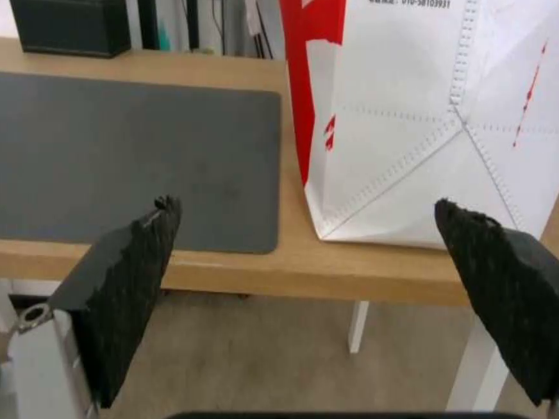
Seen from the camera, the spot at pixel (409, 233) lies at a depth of twenty-eight centimetres.
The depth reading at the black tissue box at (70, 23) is seventy-two centimetres.
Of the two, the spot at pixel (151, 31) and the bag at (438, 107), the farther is the spot at pixel (151, 31).
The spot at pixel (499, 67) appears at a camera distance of twenty-three centimetres.
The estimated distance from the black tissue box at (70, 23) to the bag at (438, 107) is eighty-one centimetres.
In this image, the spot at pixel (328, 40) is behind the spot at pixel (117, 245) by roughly fifteen centimetres.
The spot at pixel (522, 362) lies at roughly nine centimetres from the camera.
